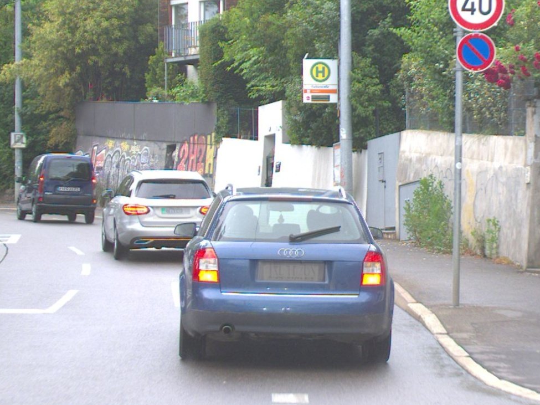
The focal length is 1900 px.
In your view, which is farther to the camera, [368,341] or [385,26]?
[385,26]

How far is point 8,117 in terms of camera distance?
73.8 meters

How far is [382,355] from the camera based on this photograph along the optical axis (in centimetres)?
1508

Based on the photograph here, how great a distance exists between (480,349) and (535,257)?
10.4 meters

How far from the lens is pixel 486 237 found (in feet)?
98.1

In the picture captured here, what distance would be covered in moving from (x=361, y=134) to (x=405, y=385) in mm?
25291

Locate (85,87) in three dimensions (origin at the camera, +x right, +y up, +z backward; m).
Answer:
(-6.56, 4.05, -67.59)

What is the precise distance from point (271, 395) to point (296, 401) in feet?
2.09

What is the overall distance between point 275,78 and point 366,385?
114 ft

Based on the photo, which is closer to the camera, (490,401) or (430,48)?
(490,401)

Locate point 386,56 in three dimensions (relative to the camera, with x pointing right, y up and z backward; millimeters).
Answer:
(2420, 3018, -39481)

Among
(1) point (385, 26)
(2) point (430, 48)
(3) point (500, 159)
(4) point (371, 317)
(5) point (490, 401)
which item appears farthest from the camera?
(1) point (385, 26)

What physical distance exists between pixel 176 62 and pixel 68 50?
13.6 ft

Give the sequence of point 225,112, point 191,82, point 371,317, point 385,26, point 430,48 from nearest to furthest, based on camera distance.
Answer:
point 371,317, point 430,48, point 385,26, point 225,112, point 191,82

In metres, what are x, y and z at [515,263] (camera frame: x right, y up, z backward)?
(3.58, -0.89, -27.67)

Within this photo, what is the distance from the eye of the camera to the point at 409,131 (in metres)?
39.5

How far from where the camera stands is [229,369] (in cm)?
1491

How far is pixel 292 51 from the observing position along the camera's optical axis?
4594 centimetres

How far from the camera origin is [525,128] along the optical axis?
28.9 meters

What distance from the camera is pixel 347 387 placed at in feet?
45.3

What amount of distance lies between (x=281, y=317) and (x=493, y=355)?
9.14 ft

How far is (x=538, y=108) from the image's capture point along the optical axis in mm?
28364

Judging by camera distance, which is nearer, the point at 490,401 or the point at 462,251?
the point at 490,401
